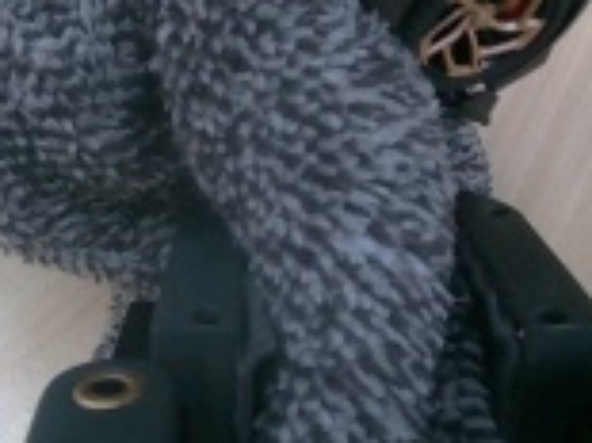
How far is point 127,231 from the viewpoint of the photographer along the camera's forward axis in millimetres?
103

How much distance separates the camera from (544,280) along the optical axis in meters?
0.081

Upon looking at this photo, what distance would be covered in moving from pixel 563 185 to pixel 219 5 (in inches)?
5.05

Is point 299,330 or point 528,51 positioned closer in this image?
point 299,330

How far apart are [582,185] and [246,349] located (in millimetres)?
135

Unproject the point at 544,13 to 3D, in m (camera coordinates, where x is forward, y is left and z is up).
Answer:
(0.101, -0.030, 0.025)

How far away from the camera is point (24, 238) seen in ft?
0.345

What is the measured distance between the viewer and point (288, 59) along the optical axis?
0.080m

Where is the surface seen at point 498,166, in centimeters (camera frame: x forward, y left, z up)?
(18.9, -4.6, 1.3)

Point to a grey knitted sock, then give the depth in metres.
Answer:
(85,70), 0.087 metres

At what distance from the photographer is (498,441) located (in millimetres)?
79

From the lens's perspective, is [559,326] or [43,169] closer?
[559,326]

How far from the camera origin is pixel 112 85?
0.087 m

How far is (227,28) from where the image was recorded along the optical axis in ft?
0.267

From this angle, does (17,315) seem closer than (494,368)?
No

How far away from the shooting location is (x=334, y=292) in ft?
0.254
